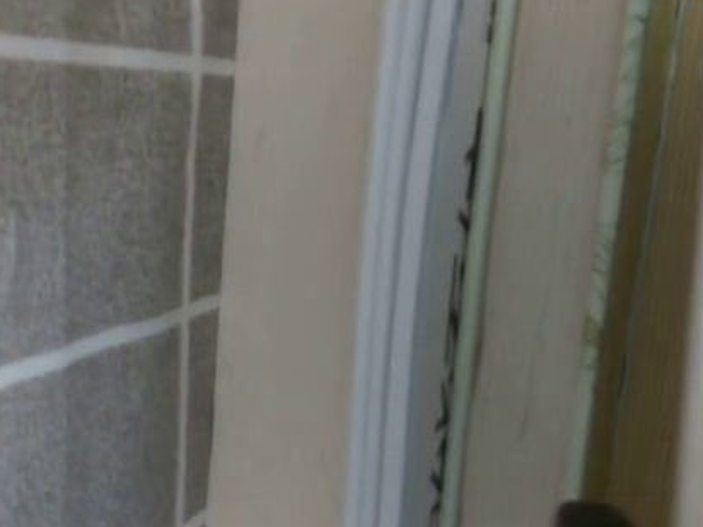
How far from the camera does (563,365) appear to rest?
15.6cm

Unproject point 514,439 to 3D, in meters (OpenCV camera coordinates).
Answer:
(0.025, 0.027, 0.156)

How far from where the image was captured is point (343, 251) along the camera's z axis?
5.99 inches

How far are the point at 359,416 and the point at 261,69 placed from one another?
0.175 feet

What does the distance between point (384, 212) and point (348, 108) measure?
1.7 centimetres

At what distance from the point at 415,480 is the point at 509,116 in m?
0.055

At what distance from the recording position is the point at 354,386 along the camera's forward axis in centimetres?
14.9

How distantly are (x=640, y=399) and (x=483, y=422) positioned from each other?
37mm

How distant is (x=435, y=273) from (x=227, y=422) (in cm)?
4.3

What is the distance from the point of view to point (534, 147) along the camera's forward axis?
0.498 feet

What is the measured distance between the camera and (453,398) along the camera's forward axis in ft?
0.503

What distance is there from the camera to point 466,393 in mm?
154

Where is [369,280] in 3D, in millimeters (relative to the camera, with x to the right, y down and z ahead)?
(3, 2, 146)

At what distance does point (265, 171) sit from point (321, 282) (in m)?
0.019

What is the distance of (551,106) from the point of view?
151 mm

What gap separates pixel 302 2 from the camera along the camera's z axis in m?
0.152

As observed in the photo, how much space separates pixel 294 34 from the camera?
0.500ft

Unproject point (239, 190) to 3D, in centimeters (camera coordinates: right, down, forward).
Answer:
(-1.7, -1.1, 15.7)
